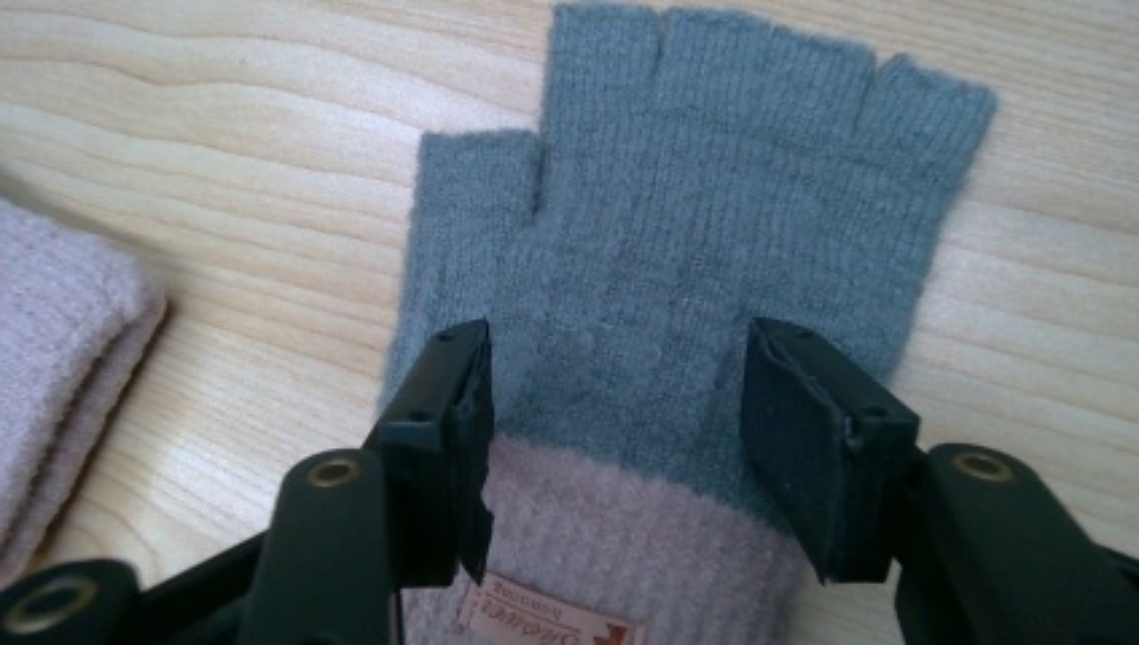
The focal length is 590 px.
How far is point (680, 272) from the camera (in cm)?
12.3
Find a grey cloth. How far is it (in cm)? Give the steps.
Pixel: (729, 189)
Edge pixels: (423, 151), (913, 313)
Apparent span = sqrt((913 - 423)^2 + (313 - 151)^2) = 516 px
Real span: about 11.3 cm
Depth = focal length * real span / apparent span = 590 * 11.3 / 516 = 12.9 cm
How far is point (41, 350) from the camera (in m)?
0.120
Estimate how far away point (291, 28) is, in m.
0.153
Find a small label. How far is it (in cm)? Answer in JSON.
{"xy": [517, 616], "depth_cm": 11.4}
